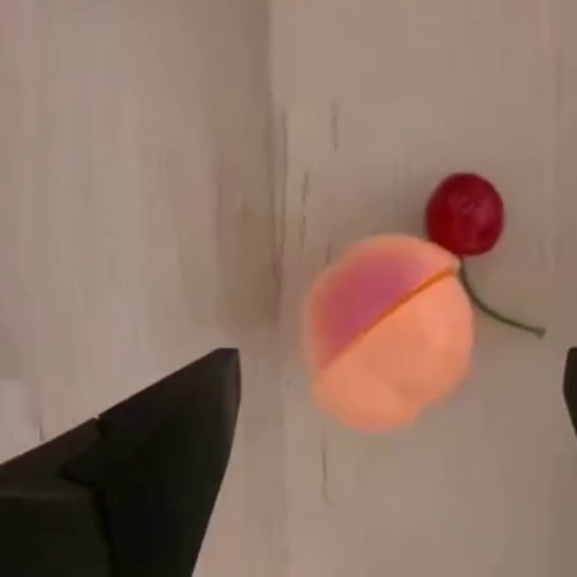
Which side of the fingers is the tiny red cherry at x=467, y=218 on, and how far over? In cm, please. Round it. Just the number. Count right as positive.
+2

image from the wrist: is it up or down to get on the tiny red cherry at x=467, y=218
up

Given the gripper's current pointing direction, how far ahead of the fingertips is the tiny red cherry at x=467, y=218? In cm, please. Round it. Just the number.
7

